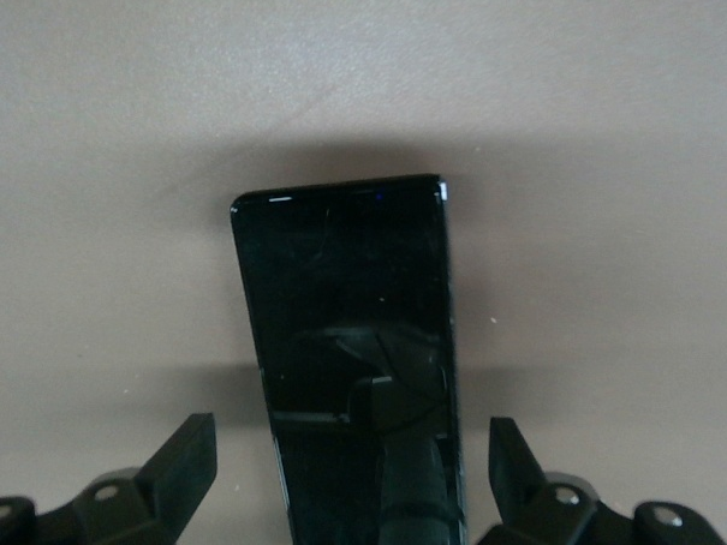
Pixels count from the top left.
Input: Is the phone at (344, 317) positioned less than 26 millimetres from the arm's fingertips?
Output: No.
